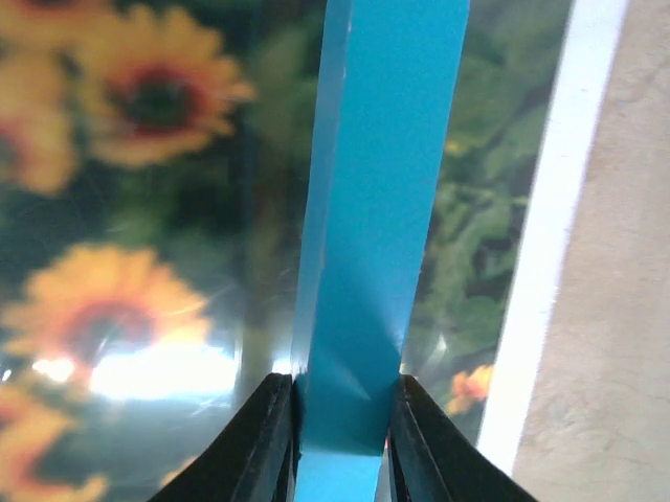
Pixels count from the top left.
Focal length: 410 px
Give me the depth of the point at 499,242. Measure in inches. A rough figure will do. Format: JSON
Answer: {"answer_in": 7}
Which of these two is further from the camera: the point at 206,120, the point at 504,68? Format: JSON
Answer: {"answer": "point at 504,68"}
Which of the two, the point at 179,334 or the point at 446,296, is further from the camera? Format: JSON
Answer: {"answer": "point at 446,296"}
I want to know how far the point at 179,334 is from the point at 499,242. Measure in inches. A rough figure will do. Format: JSON
Answer: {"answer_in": 5}
Identify whichever of the point at 361,143 and the point at 520,435 lies farther from the camera. Format: JSON
Answer: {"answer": "point at 520,435"}
